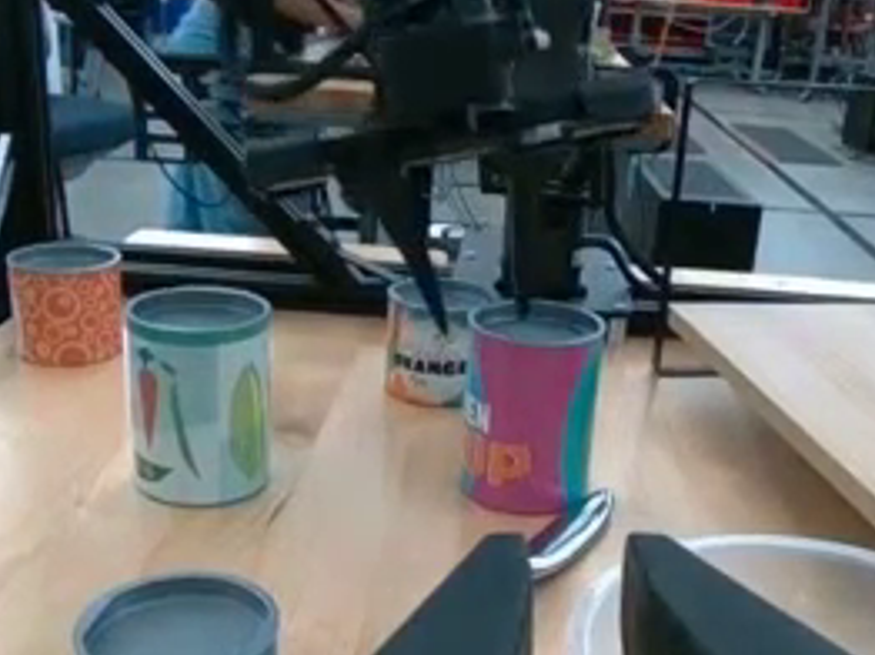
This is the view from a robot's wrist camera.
Width-wise, the veg can at (202, 329) comes in at 0.060 m.
The longest visible dimension of the veg can at (202, 329) is 0.102 m.
In reality, the pink-labelled can at (542, 342) is 0.057 m wide.
